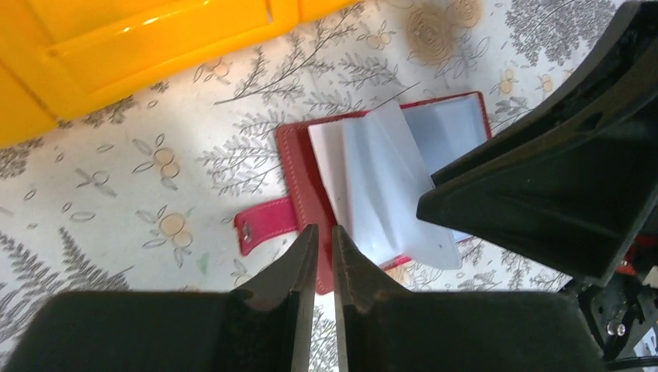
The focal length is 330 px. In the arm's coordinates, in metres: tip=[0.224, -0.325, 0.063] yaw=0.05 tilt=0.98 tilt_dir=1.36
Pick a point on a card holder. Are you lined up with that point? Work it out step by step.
Card holder: at (299, 174)
Spot straight below the gripper: (294, 225)
Offset right in the image ≈ 0.001 m
Offset up in the image ≈ 0.030 m
Image right, in the arm's axes = (cos(yaw), sin(yaw)) = (cos(0.05), sin(0.05)) = (0.999, 0.050)
Image up, in the arm's axes = (-sin(yaw), cos(yaw)) = (-0.050, 0.999)
Move = offset right · image right + offset up · image up = 0.001 · (0.999, 0.050) + 0.030 · (-0.050, 0.999) = (-0.001, 0.030) m
Goal = tip + move = (0.224, -0.325) + (-0.001, 0.030) = (0.223, -0.295) m
Length of the move = √((-0.001)² + 0.030²) = 0.030 m
Lined up (within 0.02 m)? 0.030 ≥ 0.02, so no
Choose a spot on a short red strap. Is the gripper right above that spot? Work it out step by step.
Short red strap: at (264, 224)
Spot straight below the gripper: (294, 225)
Offset right in the image ≈ -0.018 m
Offset up in the image ≈ 0.001 m
Image right, in the arm's axes = (cos(yaw), sin(yaw)) = (cos(0.05), sin(0.05)) = (0.999, 0.050)
Image up, in the arm's axes = (-sin(yaw), cos(yaw)) = (-0.050, 0.999)
Move = offset right · image right + offset up · image up = -0.018 · (0.999, 0.050) + 0.001 · (-0.050, 0.999) = (-0.018, 0.000) m
Goal = tip + move = (0.224, -0.325) + (-0.018, 0.000) = (0.206, -0.325) m
Length of the move = √((-0.018)² + 0.000²) = 0.018 m
Lined up (within 0.02 m)? 0.018 < 0.02, so yes
